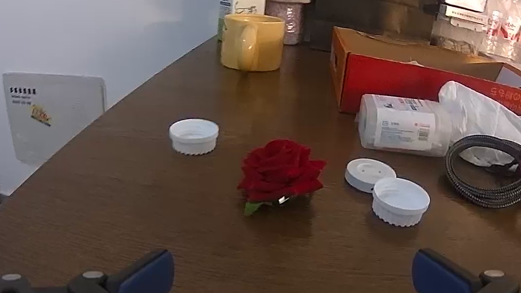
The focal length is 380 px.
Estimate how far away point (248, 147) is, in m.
0.328
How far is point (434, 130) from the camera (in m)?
0.327
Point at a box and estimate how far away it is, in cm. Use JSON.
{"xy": [365, 63], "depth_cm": 39.8}
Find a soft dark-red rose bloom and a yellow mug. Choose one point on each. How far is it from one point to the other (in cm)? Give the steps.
Soft dark-red rose bloom: at (278, 170), depth ≈ 23.9 cm
Yellow mug: at (252, 38), depth ≈ 48.7 cm
Difference across the image ≈ 17.6 cm
Depth difference = 48.7 - 23.9 = 24.8 cm
Total distance = √(difference across the image² + depth difference²) = √(17.6² + 24.8²) = 30.4 cm
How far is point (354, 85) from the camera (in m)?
0.411
